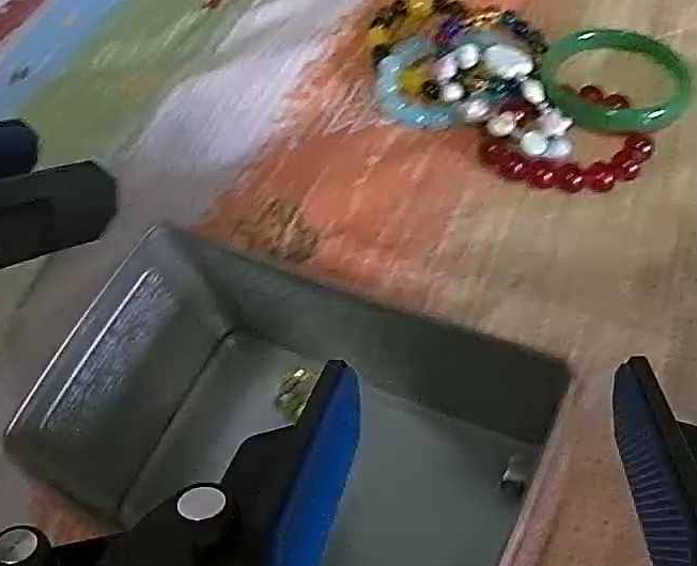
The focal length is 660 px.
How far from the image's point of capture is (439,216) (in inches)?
10.55

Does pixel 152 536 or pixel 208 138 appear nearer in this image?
pixel 152 536

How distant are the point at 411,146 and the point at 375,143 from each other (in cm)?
1.7

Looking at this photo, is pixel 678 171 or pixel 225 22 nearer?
pixel 678 171

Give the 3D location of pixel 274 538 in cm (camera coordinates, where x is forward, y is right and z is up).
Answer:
(8.0, -1.1, -3.3)

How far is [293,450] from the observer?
0.096 meters

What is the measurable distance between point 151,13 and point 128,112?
104 mm

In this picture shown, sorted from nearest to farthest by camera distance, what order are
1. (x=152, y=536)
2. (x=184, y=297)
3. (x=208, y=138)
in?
(x=152, y=536)
(x=184, y=297)
(x=208, y=138)

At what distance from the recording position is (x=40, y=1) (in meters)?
0.475

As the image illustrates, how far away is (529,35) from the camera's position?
31.1 cm

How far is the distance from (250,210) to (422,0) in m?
0.161

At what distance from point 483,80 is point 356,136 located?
0.065m

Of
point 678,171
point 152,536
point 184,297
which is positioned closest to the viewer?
point 152,536

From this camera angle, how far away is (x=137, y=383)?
0.717 feet

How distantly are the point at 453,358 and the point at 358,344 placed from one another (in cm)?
3.7

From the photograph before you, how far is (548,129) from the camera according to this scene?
0.905ft

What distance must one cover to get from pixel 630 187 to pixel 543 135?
0.152 feet

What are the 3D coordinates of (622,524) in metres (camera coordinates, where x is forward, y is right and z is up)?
(0.181, 0.081, -0.077)

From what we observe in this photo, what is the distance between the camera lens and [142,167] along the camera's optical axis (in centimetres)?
32.2

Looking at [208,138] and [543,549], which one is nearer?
[543,549]

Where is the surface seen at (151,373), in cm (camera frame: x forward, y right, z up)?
(22.4, -7.0, -3.2)

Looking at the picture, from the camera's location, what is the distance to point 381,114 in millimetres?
310

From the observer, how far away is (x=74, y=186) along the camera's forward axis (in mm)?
137
